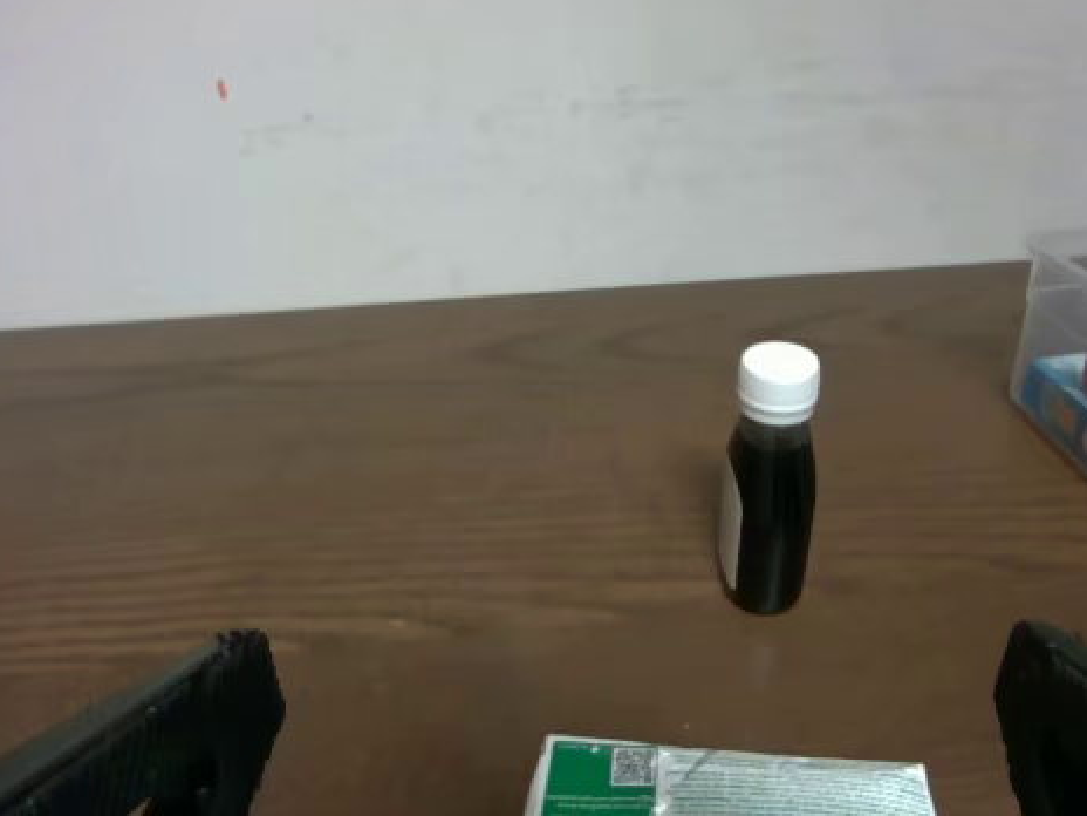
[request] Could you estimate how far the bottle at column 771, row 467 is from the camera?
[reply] roughly 29.0 cm
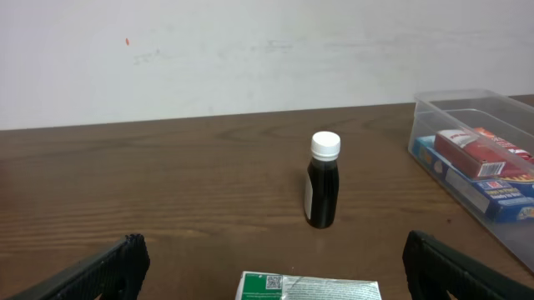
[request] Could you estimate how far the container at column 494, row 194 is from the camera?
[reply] roughly 29.8 cm
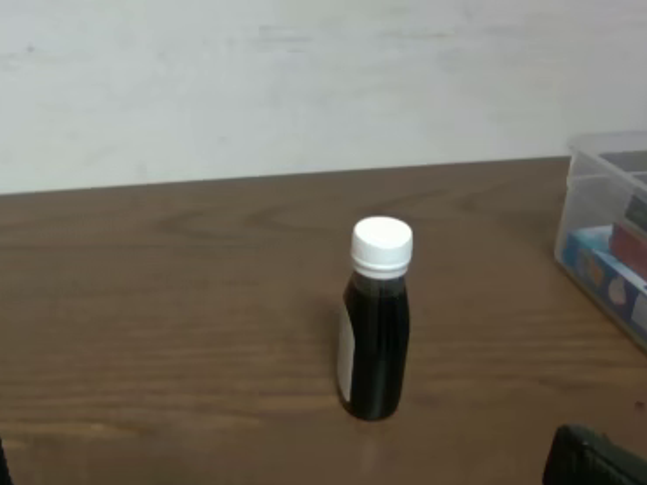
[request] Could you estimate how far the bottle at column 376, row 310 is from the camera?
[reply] roughly 29.0 cm
